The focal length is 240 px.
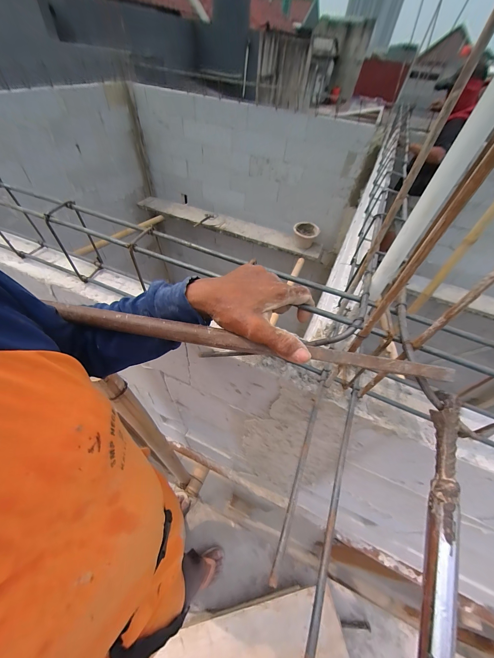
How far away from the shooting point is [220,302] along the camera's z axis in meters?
0.251

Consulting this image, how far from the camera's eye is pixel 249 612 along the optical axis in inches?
36.28

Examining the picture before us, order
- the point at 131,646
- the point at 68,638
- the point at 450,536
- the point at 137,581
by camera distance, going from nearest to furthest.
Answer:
the point at 68,638
the point at 450,536
the point at 137,581
the point at 131,646

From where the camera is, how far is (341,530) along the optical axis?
1.012 metres

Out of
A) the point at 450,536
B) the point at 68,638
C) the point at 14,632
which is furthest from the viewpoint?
the point at 450,536

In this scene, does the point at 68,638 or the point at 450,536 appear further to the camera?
the point at 450,536

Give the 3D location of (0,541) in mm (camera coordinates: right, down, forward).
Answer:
(-141, 121, 137)

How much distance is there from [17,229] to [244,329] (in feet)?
2.305

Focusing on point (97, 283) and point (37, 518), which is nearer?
point (37, 518)

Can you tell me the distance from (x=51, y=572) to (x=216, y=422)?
0.566 m

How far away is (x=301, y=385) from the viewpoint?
39.2 cm

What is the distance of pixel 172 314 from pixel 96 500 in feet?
0.597

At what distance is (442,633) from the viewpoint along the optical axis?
210 mm

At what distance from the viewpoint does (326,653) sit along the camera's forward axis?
33.69 inches

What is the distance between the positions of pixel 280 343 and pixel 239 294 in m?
0.069

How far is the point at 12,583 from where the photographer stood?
142mm

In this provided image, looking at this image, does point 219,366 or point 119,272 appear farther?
point 119,272

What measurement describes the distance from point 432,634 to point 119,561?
11.62 inches

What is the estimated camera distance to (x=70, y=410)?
19.1 centimetres

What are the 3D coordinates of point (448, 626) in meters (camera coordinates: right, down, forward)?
(0.176, 0.260, 0.209)

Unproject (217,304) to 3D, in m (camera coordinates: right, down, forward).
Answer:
(-0.031, -0.025, 0.252)

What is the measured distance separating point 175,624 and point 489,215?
2.339m

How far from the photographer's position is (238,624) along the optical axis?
0.901m
